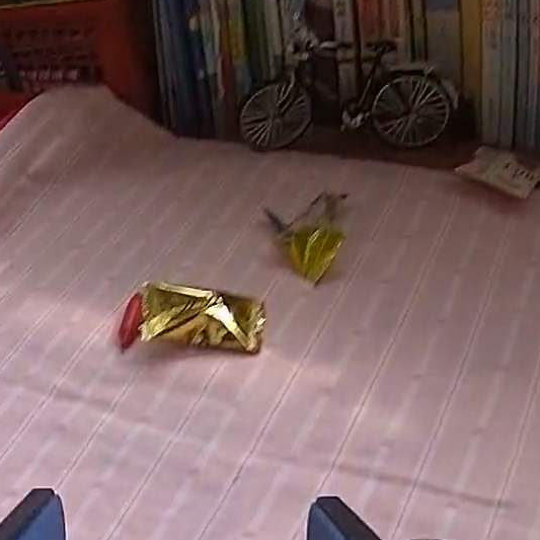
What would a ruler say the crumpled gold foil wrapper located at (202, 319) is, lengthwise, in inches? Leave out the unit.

4

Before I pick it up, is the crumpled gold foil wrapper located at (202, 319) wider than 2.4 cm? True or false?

true

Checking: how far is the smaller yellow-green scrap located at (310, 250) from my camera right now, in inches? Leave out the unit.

19

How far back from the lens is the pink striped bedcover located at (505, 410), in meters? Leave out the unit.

0.38

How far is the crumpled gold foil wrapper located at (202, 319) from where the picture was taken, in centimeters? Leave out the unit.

44

